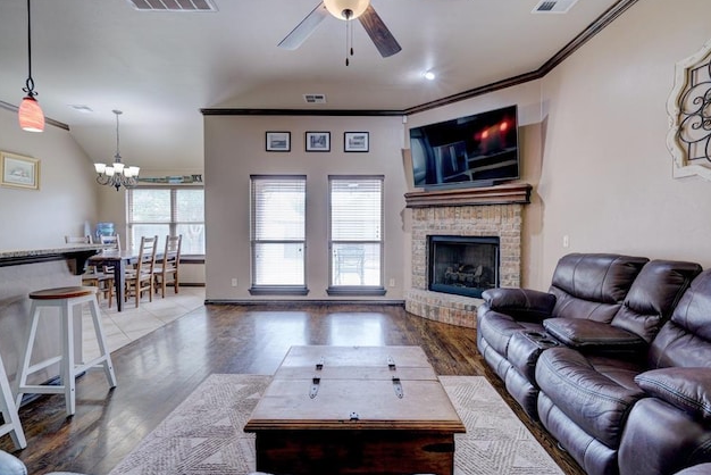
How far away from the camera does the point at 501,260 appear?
4.19m

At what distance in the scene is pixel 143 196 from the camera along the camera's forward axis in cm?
730

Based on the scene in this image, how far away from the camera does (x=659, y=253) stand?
96.1 inches

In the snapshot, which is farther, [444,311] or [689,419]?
[444,311]

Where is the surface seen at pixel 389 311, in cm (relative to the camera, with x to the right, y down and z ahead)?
(49, 110, 497)

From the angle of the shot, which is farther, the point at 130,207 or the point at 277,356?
the point at 130,207

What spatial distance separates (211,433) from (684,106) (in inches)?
146

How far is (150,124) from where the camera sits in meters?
6.19

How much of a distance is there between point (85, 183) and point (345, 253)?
5706mm

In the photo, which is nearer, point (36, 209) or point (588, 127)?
point (588, 127)

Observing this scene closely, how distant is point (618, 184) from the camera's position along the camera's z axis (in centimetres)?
280

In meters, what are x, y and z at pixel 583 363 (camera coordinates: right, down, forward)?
(1.28, 0.71, 1.90)

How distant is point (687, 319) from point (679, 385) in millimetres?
819

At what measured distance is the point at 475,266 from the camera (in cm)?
464

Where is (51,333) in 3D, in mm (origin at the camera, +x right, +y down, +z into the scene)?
(-2371, 749, 2645)

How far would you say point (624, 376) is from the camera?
1.80 m

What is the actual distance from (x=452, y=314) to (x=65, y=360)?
152 inches

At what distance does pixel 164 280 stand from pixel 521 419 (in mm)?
5837

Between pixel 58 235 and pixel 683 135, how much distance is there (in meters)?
8.71

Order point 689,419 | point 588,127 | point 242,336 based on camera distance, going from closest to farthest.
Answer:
point 689,419
point 588,127
point 242,336

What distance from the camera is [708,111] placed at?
2.09 metres

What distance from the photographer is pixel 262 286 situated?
17.8ft

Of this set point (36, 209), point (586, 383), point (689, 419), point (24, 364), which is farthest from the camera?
point (36, 209)
